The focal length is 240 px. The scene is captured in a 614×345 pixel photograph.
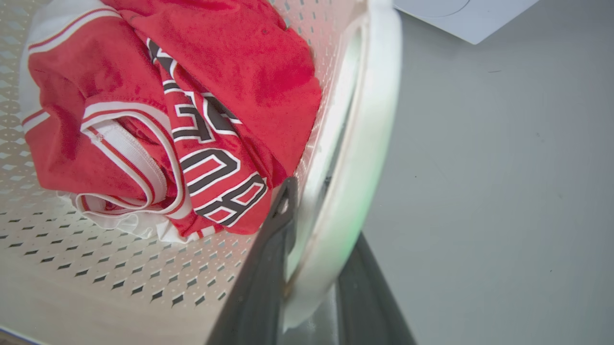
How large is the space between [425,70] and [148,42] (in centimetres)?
37.1

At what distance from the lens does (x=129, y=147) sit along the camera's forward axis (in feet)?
0.604

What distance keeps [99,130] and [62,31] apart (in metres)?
0.083

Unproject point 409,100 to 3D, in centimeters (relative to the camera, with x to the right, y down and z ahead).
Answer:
(16.4, -11.0, 37.5)

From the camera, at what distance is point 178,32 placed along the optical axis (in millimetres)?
173

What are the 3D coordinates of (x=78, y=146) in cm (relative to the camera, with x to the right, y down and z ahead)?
(-18.6, -1.9, 18.8)

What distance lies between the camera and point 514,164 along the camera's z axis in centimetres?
36.3

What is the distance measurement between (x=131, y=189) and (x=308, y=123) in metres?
0.152

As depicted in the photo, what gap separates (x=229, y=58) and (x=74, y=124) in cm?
14.0

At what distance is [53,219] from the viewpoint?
0.184 m

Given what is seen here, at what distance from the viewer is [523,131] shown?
36.4 cm

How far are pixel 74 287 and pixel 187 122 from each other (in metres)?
0.132

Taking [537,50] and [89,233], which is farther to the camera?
[537,50]

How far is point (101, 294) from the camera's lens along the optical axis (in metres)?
0.150

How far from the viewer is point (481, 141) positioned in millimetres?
367

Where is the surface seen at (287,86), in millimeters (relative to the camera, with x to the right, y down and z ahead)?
(-15, -67, 192)

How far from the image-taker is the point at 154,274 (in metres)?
0.170

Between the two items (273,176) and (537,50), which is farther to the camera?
(537,50)

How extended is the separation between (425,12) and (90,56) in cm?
40.1

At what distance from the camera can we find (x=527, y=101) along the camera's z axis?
0.363m

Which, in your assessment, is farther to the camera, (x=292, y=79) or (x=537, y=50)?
(x=537, y=50)
